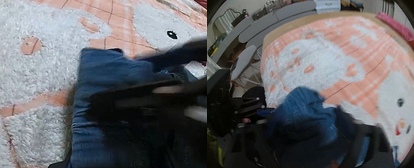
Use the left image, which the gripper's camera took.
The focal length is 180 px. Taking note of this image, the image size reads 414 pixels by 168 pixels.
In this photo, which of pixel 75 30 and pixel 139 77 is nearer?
pixel 139 77

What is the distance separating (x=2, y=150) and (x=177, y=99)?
0.112 metres

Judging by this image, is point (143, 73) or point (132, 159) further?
point (143, 73)

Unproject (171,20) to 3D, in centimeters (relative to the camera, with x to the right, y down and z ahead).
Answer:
(15.6, -15.5, 38.6)

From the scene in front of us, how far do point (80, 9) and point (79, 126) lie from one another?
21.4cm

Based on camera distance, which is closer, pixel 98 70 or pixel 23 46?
pixel 98 70

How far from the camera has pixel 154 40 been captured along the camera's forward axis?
27.4 centimetres

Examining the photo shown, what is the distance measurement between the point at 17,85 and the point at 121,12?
0.771 feet

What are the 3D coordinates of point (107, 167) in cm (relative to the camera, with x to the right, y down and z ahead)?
(0.2, 4.0, 8.1)

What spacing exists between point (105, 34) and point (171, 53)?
0.380 ft

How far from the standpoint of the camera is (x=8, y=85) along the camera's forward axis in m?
0.130

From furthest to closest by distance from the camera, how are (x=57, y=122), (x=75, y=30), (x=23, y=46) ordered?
(x=75, y=30), (x=23, y=46), (x=57, y=122)

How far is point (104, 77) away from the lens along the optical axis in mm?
102

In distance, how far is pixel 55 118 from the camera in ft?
0.417

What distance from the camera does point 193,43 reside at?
0.415ft

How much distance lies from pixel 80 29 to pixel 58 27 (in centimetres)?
2.9

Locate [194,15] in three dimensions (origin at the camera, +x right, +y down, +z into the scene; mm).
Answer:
(296, -239, 515)

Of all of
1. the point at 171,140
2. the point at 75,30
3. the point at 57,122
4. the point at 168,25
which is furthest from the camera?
the point at 168,25

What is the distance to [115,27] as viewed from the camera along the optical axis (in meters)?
0.256

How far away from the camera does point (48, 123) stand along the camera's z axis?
12.3cm

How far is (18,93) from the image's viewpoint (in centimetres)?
12.9

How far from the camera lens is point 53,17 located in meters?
0.216

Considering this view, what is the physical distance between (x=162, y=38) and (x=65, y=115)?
0.238m
